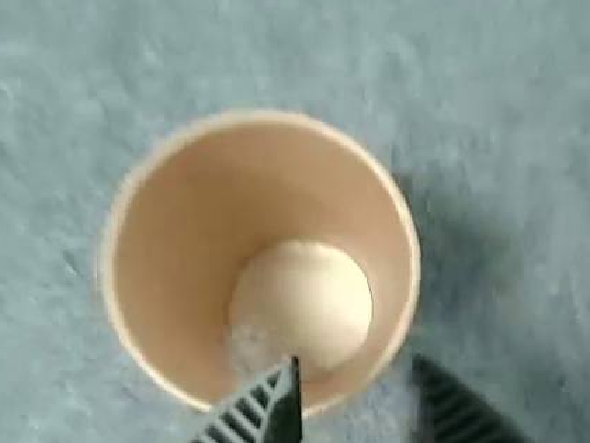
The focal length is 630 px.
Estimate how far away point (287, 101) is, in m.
0.241
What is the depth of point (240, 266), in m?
0.226
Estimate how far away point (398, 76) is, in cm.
24.1
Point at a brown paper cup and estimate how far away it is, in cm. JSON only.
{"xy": [261, 245], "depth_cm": 22.6}
